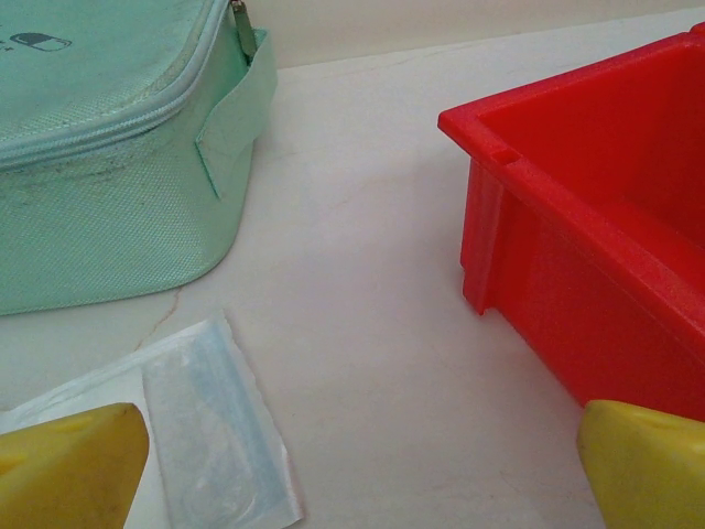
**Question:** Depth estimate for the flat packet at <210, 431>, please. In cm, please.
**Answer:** 16 centimetres

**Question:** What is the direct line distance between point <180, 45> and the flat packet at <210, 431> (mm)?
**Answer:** 173 millimetres

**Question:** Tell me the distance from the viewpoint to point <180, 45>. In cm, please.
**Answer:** 20 centimetres

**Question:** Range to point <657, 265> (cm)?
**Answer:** 10 centimetres

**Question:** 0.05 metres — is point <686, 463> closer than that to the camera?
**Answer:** no

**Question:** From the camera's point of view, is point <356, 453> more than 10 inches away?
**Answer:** no

